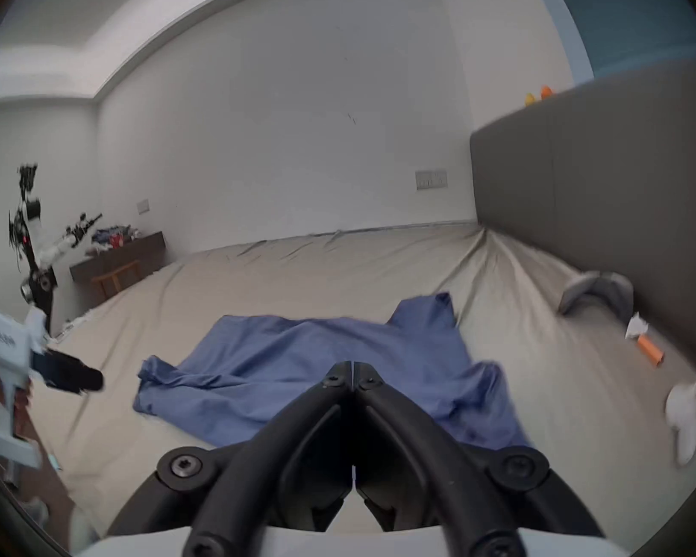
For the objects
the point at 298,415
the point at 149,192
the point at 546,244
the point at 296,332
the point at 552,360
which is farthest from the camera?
the point at 149,192

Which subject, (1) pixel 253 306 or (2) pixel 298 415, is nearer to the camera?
(2) pixel 298 415

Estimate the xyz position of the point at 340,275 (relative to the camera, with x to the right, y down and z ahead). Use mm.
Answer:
(-24, -11, 758)

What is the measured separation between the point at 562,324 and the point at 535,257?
0.384 metres

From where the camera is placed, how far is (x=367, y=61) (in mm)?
986

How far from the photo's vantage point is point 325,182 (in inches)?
51.17

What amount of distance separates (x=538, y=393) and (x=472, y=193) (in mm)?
1254

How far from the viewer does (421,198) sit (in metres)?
1.262

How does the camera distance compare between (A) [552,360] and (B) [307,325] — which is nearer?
(A) [552,360]

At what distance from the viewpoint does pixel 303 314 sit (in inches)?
21.95

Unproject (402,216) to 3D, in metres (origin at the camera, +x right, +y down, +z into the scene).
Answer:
(0.310, -0.347, 1.319)

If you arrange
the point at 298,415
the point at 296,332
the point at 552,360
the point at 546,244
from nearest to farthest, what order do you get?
the point at 298,415
the point at 552,360
the point at 296,332
the point at 546,244

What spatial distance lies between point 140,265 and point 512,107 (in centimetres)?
239.2

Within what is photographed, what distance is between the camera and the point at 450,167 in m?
1.171

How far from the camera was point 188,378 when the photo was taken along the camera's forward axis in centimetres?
35.3

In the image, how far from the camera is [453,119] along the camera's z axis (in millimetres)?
1058

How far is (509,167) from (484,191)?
303 mm

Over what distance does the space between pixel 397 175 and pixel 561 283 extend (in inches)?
39.99

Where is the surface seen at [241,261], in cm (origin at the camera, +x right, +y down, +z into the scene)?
(-51.6, -7.6, 110.2)

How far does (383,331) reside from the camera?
398mm

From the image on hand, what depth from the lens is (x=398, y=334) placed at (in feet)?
1.264

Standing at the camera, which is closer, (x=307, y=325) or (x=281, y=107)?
(x=307, y=325)

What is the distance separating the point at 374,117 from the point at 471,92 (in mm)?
573
